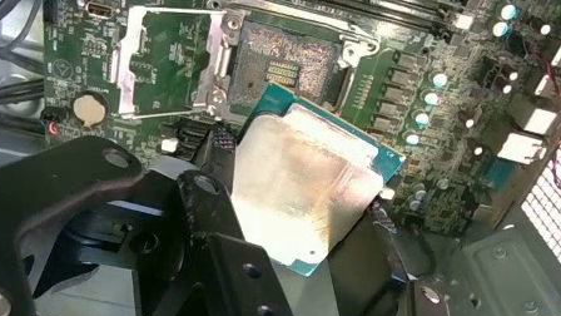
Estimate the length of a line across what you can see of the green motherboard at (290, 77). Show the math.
True size ≈ 29.2 cm
Edges: (46, 77), (527, 77)
Apparent size = 527 - 46 = 481 px
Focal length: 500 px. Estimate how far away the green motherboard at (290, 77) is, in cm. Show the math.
Depth = focal length × true size / apparent size = 500 × 29.2 / 481 = 30.4 cm
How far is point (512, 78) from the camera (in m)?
0.289
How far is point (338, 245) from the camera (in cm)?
15.3
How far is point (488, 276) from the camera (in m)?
0.292
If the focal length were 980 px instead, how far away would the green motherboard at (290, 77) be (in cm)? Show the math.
Depth = focal length × true size / apparent size = 980 × 29.2 / 481 = 59.5 cm
